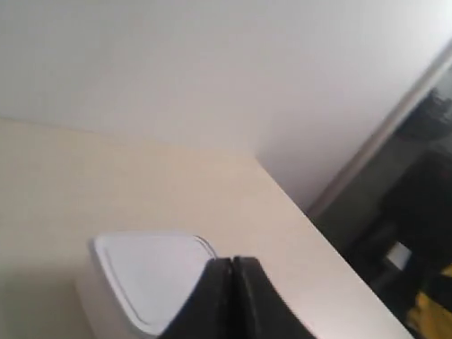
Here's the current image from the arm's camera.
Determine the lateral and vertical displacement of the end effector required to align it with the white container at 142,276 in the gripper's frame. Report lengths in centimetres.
left by 9.4cm, down by 20.2cm
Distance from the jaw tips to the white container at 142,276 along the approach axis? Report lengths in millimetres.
about 308mm
